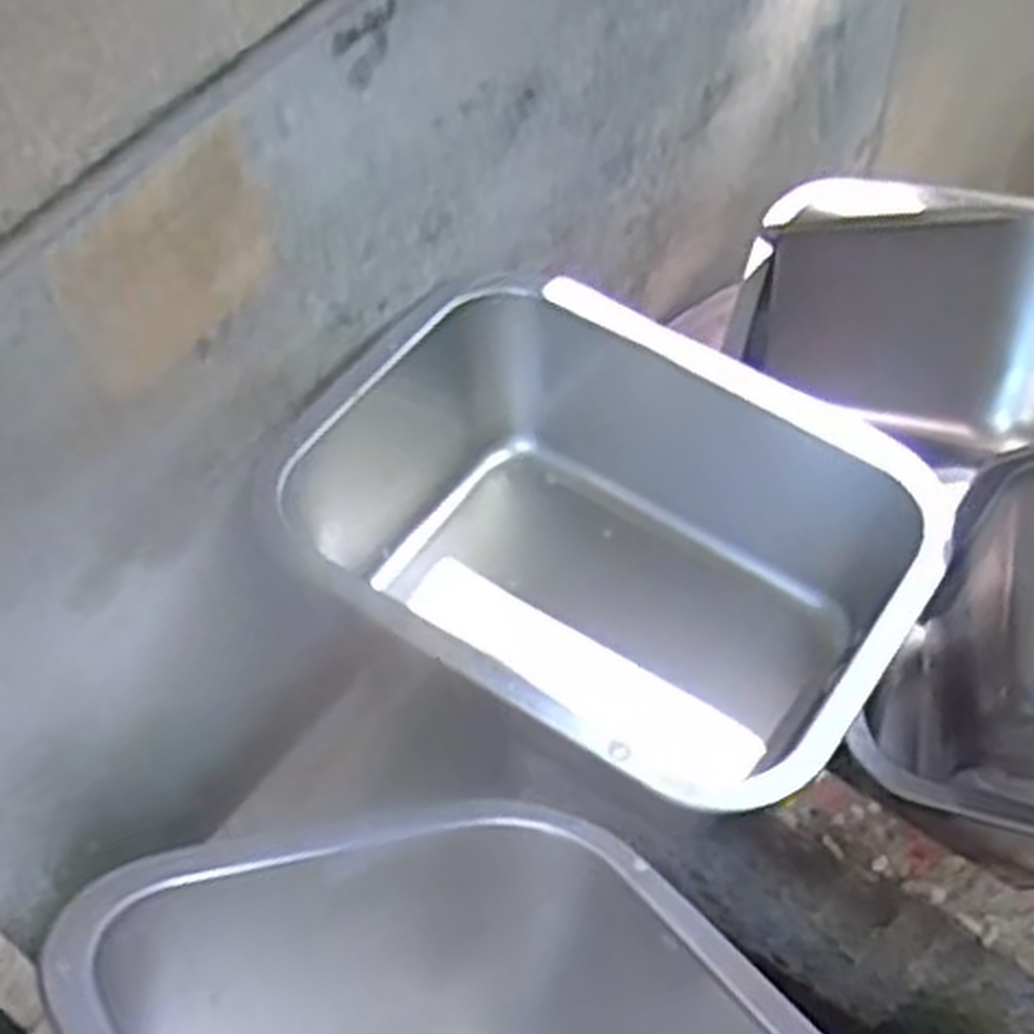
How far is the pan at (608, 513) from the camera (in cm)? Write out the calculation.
Opposite edges: (332, 382), (867, 700)
Actual span ≈ 28.0 cm
Span in pixels = √((867 - 332)² + (700 - 382)²) = 622 px
Focal length ≈ 1270 px
Distance from the camera = focal length · actual span / span in pixels = 1270 · 28.0 / 622 = 57.2 cm
